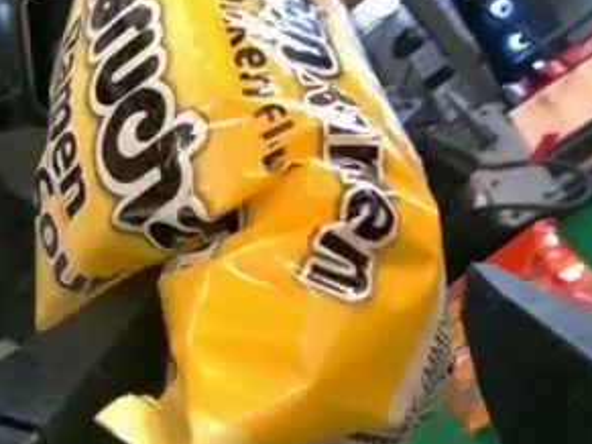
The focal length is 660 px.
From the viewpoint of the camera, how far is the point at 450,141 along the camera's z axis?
20.87 inches

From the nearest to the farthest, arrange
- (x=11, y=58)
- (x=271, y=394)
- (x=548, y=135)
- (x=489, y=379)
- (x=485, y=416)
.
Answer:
(x=271, y=394), (x=489, y=379), (x=11, y=58), (x=485, y=416), (x=548, y=135)

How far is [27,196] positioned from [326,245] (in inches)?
4.72

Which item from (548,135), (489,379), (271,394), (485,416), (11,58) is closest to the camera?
(271,394)

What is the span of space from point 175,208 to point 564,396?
2.12 inches

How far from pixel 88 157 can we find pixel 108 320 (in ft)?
0.095

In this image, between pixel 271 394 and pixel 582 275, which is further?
pixel 582 275

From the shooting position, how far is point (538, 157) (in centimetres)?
60.0

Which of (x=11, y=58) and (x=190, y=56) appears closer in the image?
(x=190, y=56)

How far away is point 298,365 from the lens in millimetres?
81

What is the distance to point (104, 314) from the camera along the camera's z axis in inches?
3.34

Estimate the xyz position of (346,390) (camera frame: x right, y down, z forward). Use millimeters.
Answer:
(6, 21, 84)

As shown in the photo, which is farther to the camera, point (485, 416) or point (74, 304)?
point (485, 416)

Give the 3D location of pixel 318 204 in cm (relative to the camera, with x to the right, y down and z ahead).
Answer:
(0.3, -0.2, 8.7)

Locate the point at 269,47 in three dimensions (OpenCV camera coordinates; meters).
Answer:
(-0.004, -0.025, 0.096)

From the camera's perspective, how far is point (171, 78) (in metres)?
0.093

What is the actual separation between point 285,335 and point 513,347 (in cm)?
3.3

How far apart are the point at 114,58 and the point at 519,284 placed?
70 mm

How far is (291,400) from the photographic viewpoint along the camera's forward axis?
0.080 m

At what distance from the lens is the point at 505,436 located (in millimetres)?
98

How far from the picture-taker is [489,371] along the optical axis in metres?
0.102

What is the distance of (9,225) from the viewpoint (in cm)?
18.6

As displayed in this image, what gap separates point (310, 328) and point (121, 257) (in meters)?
0.032
